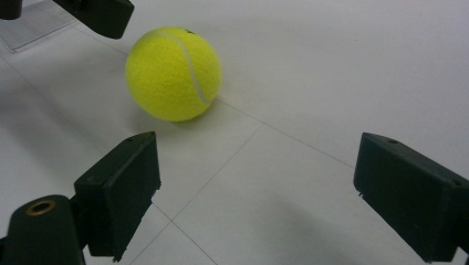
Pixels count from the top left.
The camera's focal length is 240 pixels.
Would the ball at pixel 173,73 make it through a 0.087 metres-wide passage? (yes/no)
yes
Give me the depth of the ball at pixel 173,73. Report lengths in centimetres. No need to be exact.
15
